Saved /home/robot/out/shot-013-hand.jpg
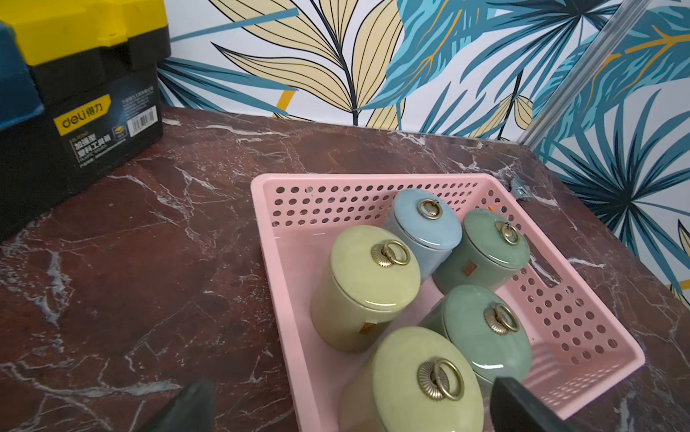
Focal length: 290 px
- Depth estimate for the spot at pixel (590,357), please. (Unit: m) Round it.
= 0.31
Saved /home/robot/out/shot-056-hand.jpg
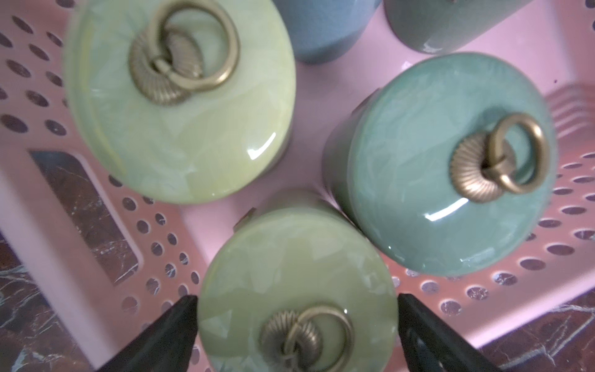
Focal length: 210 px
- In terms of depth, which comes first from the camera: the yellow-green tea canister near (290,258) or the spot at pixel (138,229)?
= yellow-green tea canister near (290,258)
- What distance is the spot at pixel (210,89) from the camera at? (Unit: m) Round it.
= 0.06
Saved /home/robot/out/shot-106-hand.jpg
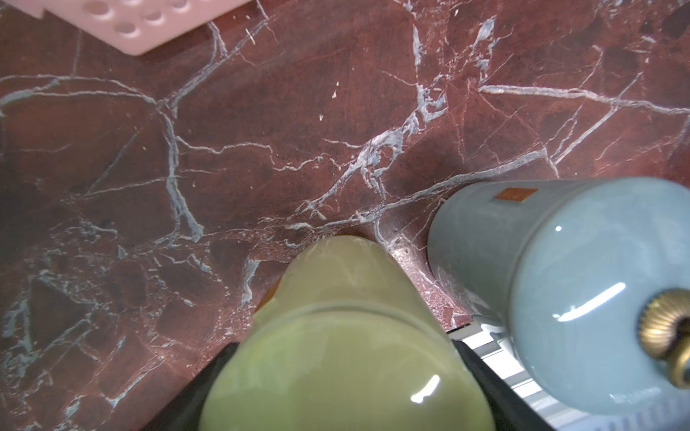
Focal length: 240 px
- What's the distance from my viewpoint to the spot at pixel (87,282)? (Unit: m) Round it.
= 0.16
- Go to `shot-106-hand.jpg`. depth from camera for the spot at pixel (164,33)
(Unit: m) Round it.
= 0.13
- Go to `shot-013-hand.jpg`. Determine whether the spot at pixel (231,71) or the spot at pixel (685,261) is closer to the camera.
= spot at pixel (231,71)
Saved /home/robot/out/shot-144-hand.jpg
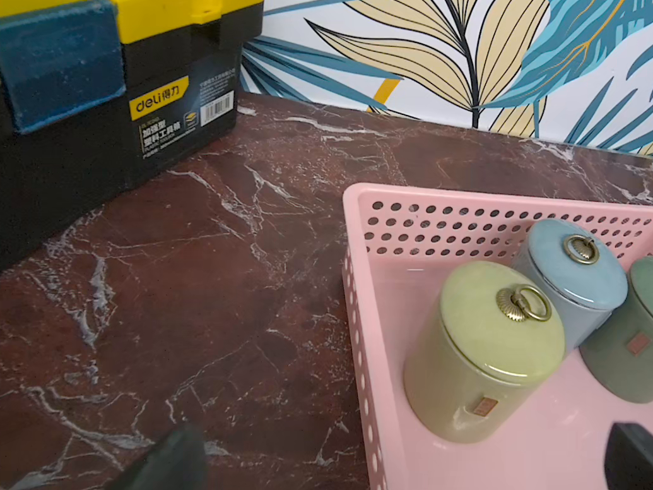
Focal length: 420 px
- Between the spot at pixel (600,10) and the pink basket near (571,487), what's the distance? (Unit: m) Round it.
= 0.52
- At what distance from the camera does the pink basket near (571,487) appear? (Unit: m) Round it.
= 0.28
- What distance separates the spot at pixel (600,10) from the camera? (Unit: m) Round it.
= 0.48
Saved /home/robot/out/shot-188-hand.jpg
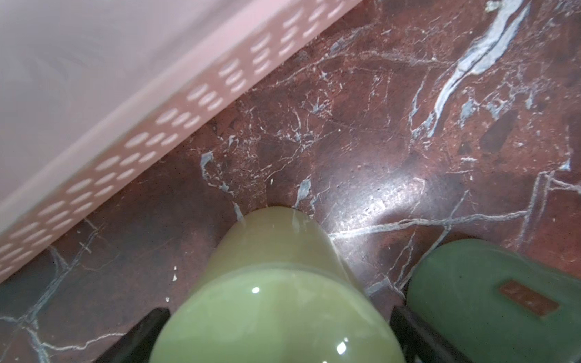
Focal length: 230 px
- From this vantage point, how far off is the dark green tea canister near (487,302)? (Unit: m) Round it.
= 0.11
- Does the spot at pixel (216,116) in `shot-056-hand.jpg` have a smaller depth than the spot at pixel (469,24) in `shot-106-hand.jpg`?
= Yes.
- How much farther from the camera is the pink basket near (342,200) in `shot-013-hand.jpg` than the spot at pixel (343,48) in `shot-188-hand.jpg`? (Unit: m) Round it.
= 0.20
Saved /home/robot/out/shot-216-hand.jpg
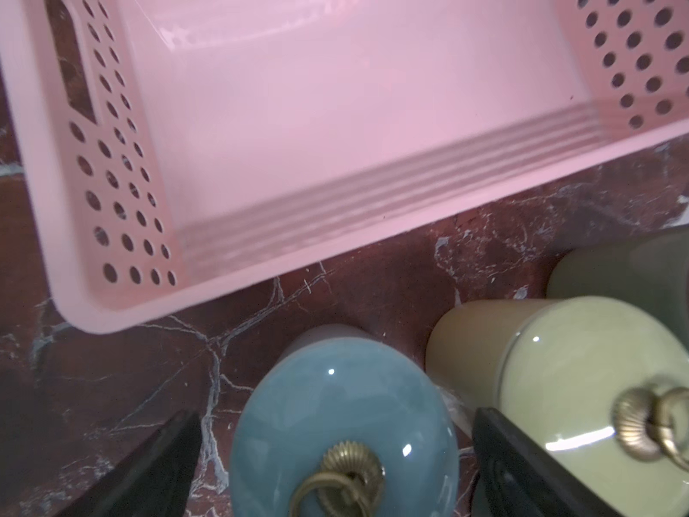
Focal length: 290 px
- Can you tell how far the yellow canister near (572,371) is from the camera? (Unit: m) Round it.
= 0.11
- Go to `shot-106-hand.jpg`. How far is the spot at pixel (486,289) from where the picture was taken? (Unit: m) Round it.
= 0.10
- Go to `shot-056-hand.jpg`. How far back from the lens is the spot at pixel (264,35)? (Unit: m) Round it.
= 0.07
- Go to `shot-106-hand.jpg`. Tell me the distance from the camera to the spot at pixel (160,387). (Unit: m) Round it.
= 0.17
